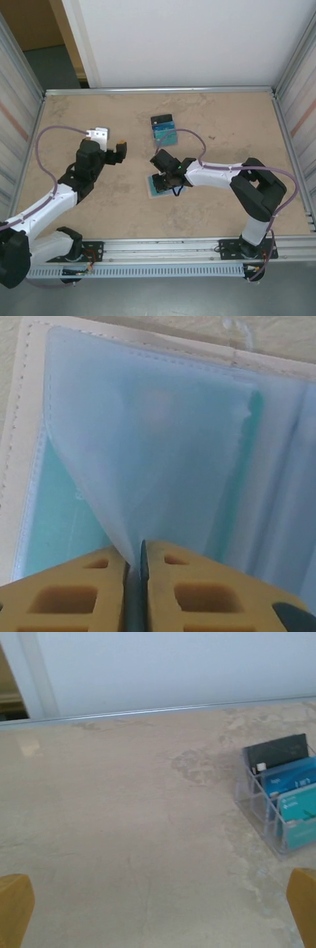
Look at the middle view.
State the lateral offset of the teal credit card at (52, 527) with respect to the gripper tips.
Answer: Left 25 mm
